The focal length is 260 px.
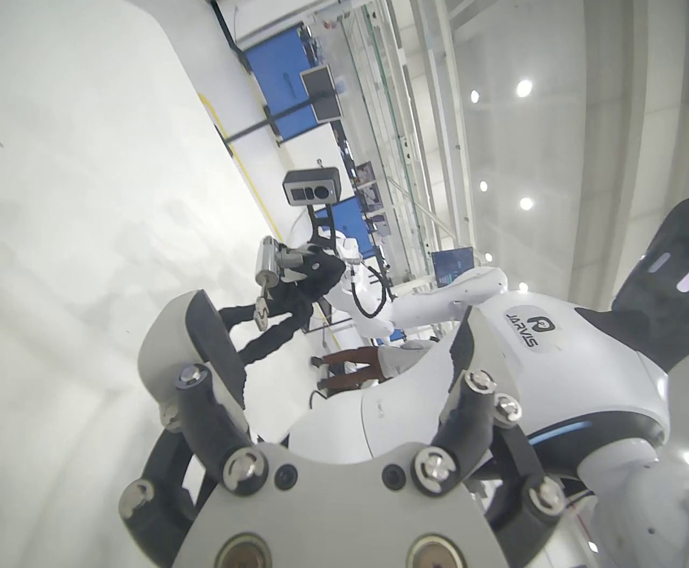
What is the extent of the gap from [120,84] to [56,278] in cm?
33.4

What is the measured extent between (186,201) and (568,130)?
5.212 meters

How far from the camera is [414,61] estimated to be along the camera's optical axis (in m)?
4.141

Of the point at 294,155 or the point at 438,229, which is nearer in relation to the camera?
the point at 294,155

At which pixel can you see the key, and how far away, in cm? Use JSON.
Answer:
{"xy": [261, 313], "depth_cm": 25.9}

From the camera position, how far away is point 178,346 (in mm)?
84

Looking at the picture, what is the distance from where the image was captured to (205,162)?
52.7 centimetres

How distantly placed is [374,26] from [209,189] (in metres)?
5.407

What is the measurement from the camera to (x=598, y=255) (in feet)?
12.622

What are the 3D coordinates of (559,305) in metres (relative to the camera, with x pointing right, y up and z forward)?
(0.341, -0.016, 0.385)

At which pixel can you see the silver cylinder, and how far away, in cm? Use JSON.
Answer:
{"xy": [268, 260], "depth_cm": 20.5}

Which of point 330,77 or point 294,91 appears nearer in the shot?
point 330,77

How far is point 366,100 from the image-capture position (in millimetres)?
4591

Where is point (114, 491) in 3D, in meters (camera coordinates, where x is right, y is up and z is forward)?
(-0.188, -0.164, 0.195)

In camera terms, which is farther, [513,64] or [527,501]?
[513,64]

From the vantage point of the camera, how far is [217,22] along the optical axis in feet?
9.441

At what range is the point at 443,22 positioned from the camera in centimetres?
337.9

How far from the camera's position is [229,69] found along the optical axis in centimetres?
290.5

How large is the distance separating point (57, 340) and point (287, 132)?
4.442m
